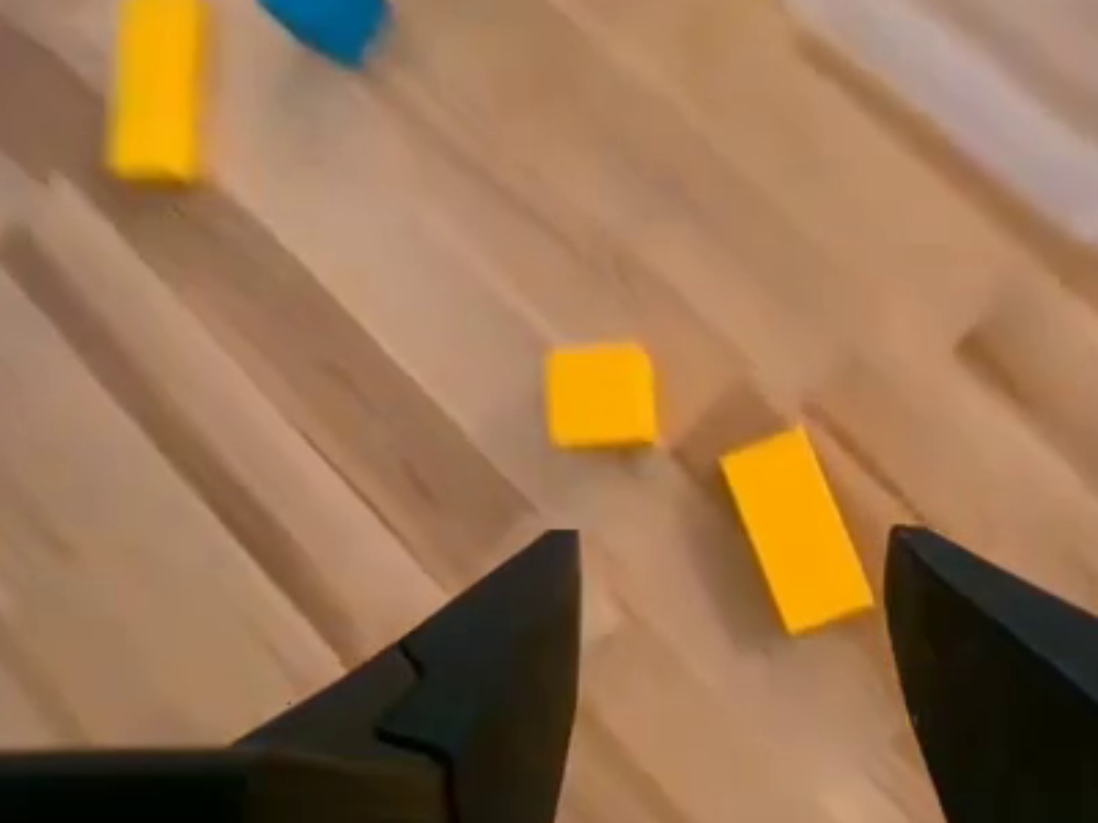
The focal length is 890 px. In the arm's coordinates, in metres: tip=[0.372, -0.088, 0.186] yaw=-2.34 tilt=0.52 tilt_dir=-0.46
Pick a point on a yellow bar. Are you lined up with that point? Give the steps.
Yellow bar: at (800, 530)
Where the gripper would land: (791, 543)
Offset right in the picture ≈ 0.003 m
Offset up in the picture ≈ 0.004 m
Picture right, in the arm's axes = (cos(yaw), sin(yaw)) = (cos(-2.34), sin(-2.34)) = (-0.696, -0.718)
Picture up, in the arm's axes = (-sin(yaw), cos(yaw)) = (0.718, -0.696)
Move = offset right × picture right + offset up × picture up = 0.003 × (-0.696, -0.718) + 0.004 × (0.718, -0.696) = (0.001, -0.005) m
Goal = tip + move = (0.372, -0.088) + (0.001, -0.005) = (0.373, -0.093) m
Length of the move = √(0.001² + (-0.005)²) = 0.005 m
Lined up (within 0.02 m)? 0.005 < 0.02, so yes
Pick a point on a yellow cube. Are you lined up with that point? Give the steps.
Yellow cube: at (599, 393)
Where the gripper would land: (791, 543)
Offset right in the picture ≈ -0.058 m
Offset up in the picture ≈ 0.047 m
Picture right, in the arm's axes = (cos(yaw), sin(yaw)) = (cos(-2.34), sin(-2.34)) = (-0.696, -0.718)
Picture up, in the arm's axes = (-sin(yaw), cos(yaw)) = (0.718, -0.696)
Move = offset right × picture right + offset up × picture up = -0.058 × (-0.696, -0.718) + 0.047 × (0.718, -0.696) = (0.074, 0.009) m
Goal = tip + move = (0.372, -0.088) + (0.074, 0.009) = (0.446, -0.079) m
Length of the move = √(0.074² + 0.009²) = 0.075 m
Lined up (within 0.02 m)? 0.075 ≥ 0.02, so no
